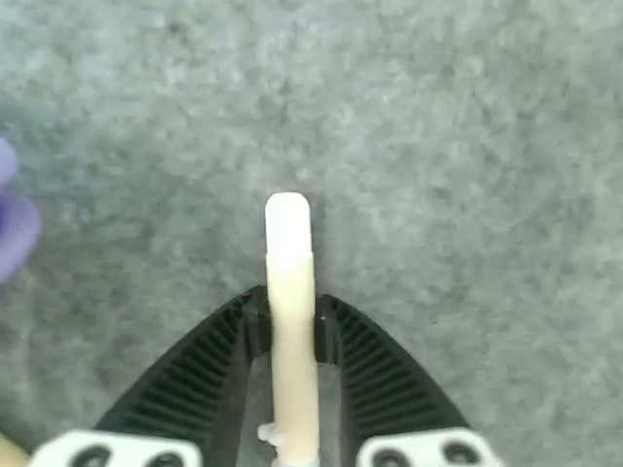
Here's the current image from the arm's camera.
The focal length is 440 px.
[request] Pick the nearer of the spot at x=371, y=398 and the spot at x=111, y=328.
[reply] spot at x=371, y=398
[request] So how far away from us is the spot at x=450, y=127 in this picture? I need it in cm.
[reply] 11.4
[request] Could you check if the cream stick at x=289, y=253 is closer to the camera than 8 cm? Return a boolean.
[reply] False
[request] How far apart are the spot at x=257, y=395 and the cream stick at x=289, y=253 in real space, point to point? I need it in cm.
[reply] 4.2
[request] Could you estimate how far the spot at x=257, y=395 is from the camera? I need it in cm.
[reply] 11.9
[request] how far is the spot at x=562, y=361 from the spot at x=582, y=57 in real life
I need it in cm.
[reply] 8.5
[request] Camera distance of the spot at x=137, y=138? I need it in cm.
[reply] 10.6
